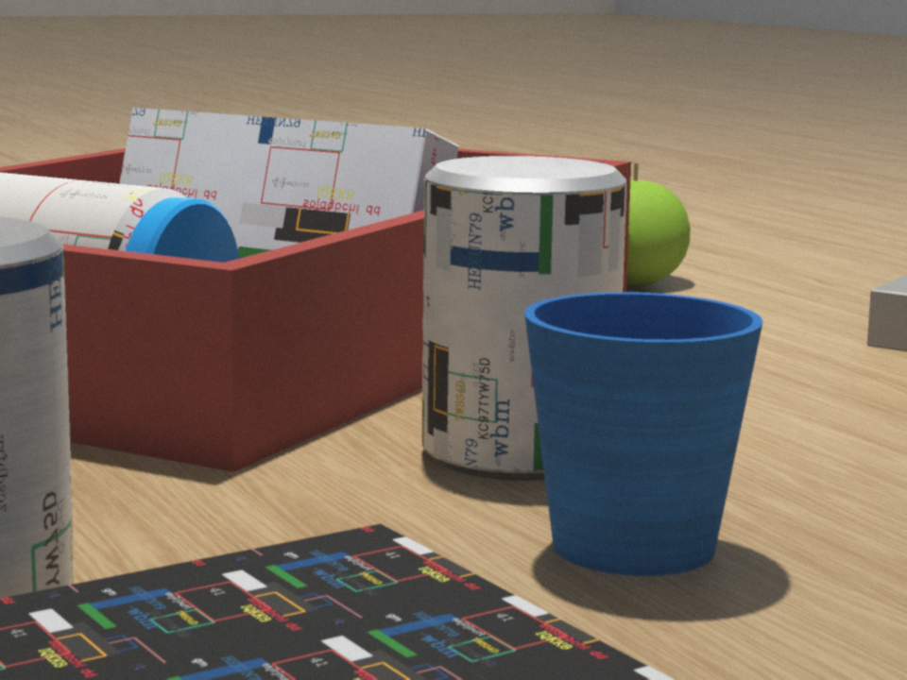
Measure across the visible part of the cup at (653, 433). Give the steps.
True size ≈ 6.2 cm
Edges: (539, 433), (739, 433)
Size in pixels = 739 − 539 = 200 px
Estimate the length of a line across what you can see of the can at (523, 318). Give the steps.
True size ≈ 12.1 cm
Edges: (521, 480), (525, 157)
Size in pixels = √((525 − 521)² + (480 − 157)²) = 323 px
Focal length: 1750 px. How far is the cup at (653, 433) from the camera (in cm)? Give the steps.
Distance = focal length × true size ÷ size in pixels = 1750 × 6.2 ÷ 200 = 54.2 cm
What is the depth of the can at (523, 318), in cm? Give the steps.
Distance = focal length × true size ÷ size in pixels = 1750 × 12.1 ÷ 323 = 65.6 cm
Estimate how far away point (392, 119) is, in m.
1.905
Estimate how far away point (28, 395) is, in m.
0.473
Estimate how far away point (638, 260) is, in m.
0.973
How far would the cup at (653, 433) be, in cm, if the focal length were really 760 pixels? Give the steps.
Distance = focal length × true size ÷ size in pixels = 760 × 6.2 ÷ 200 = 23.6 cm
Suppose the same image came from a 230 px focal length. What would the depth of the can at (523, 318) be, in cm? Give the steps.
Distance = focal length × true size ÷ size in pixels = 230 × 12.1 ÷ 323 = 8.6 cm
